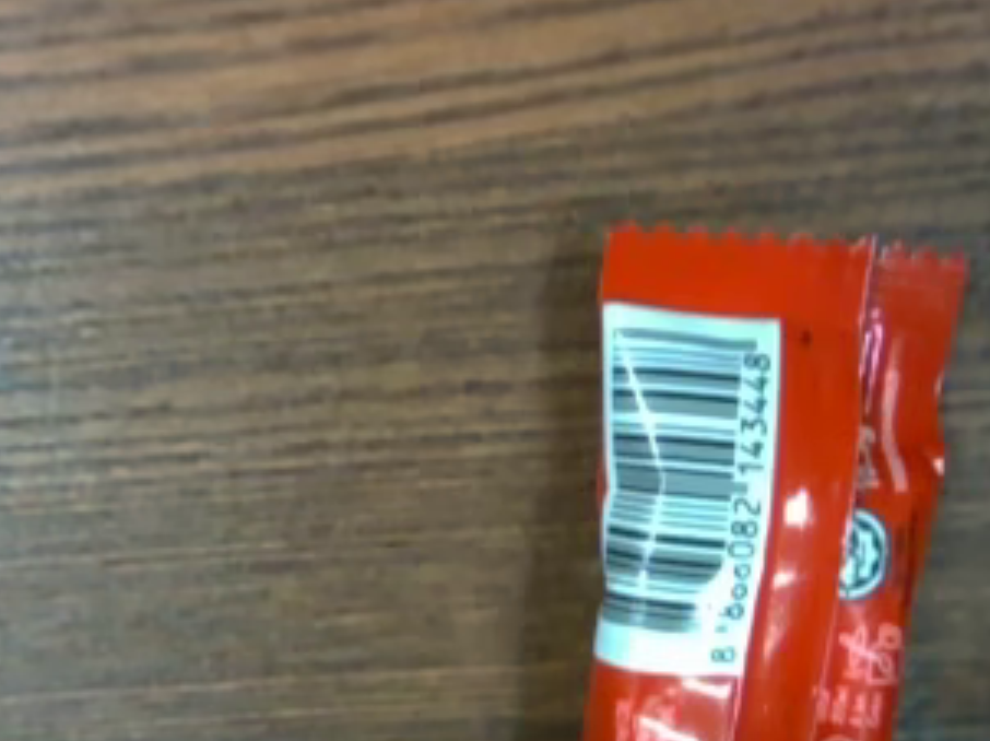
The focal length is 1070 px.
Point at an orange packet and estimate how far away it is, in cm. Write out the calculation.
Pixel: (729, 309)
Edges: (596, 660), (822, 675)
Apparent size = √((822 − 596)² + (675 − 660)²) = 226 px
Actual size ≈ 2.0 cm
Distance from the camera = focal length × actual size / apparent size = 1070 × 2.0 / 226 = 9.5 cm
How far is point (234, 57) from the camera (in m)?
0.100
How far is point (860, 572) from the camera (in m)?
0.095
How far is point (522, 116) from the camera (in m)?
0.100
